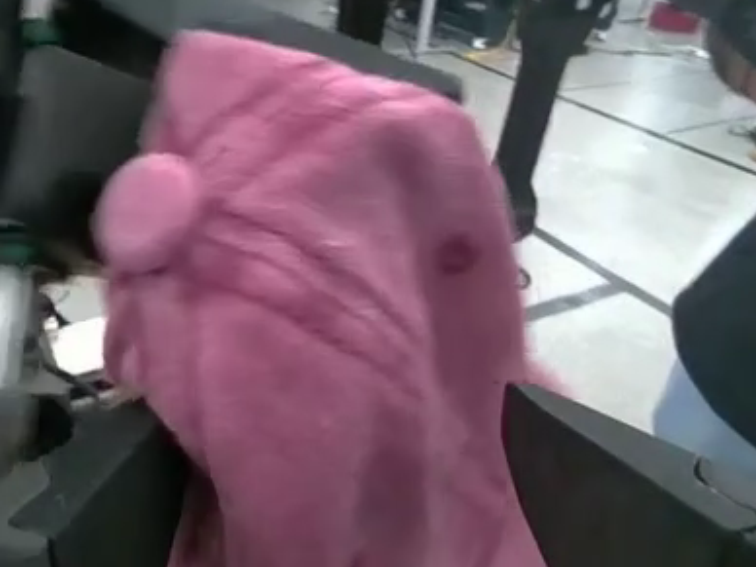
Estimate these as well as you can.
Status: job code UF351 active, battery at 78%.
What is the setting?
It is an indoor space with a pale, shiny floor and equipment in the background.
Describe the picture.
A soft pink fabric item with a round pink knob hangs between dark gripper fingers, with a pale floor and clutter behind it.
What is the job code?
The job code is UF351.
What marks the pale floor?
Dark straight lines
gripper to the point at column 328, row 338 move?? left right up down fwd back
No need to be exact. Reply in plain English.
Your fingertips get to the point at column 328, row 338 if you move the hand 5 mm left, 19 mm up and 11 mm back.
